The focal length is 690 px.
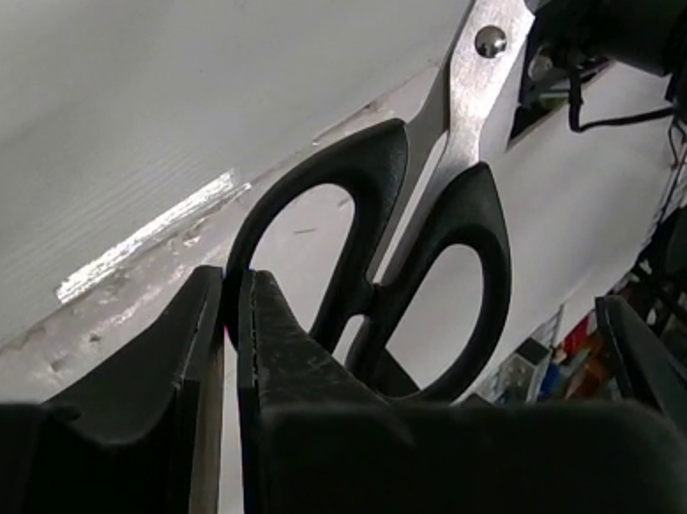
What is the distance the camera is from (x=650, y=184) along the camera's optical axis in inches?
35.43

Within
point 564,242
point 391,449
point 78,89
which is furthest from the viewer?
point 564,242

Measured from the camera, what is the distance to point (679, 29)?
1.581 feet

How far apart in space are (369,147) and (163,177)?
6.90 inches

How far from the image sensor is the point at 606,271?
973 mm

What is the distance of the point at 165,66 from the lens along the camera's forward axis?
26.7 centimetres

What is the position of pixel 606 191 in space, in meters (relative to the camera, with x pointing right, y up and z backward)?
(0.283, 0.072, -0.781)

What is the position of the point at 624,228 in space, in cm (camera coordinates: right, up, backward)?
(35.4, 3.8, -92.3)

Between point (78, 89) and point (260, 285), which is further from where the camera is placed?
point (78, 89)

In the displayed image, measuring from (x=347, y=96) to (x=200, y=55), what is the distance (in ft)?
0.351

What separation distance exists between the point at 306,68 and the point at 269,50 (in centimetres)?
2.9

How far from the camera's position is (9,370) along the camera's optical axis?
11.50 inches

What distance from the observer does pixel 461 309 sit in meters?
0.640

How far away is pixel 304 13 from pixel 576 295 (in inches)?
27.91

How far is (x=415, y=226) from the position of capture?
0.501 feet

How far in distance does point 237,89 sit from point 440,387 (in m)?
0.186

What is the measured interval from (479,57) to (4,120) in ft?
0.547

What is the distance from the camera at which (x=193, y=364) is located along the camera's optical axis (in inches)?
3.56

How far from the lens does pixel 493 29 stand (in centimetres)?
14.9

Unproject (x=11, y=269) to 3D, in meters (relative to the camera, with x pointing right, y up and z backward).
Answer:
(-0.133, -0.005, -0.264)

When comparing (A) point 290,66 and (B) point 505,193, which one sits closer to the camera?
(A) point 290,66

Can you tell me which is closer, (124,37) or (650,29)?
(124,37)

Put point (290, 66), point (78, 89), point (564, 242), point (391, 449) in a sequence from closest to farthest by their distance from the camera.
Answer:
point (391, 449)
point (78, 89)
point (290, 66)
point (564, 242)
